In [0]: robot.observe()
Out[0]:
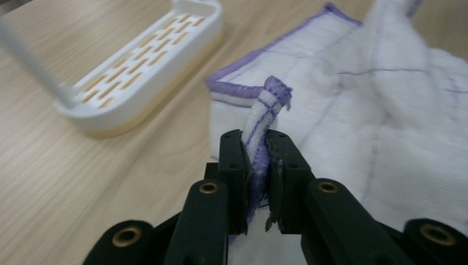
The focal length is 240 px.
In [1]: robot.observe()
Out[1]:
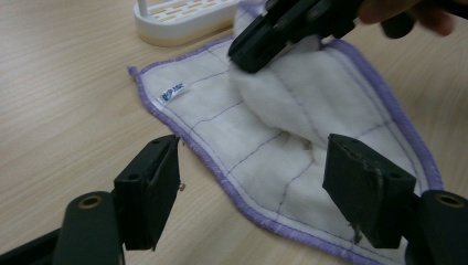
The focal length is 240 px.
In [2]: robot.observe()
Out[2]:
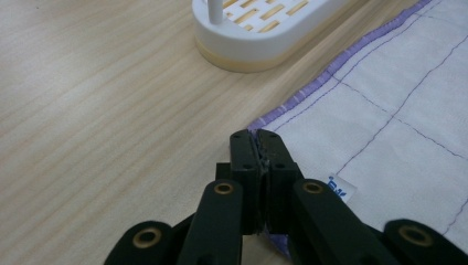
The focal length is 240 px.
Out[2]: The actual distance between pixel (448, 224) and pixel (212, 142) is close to 111 millimetres.
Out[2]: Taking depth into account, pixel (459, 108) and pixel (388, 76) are 40 millimetres apart.
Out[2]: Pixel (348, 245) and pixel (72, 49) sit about 187 millimetres from each other.
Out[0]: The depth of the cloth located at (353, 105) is 166 millimetres.
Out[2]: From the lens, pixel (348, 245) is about 49 millimetres away.
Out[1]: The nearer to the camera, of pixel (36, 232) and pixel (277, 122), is pixel (36, 232).
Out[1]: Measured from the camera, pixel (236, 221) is 149 millimetres away.
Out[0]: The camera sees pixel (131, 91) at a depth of 164 millimetres.
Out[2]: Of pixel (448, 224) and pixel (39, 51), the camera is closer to pixel (448, 224).
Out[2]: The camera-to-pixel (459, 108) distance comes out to 133 millimetres.
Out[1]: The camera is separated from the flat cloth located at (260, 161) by 178 millimetres.
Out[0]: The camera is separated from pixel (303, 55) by 206 millimetres.
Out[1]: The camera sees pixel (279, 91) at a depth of 177 millimetres.
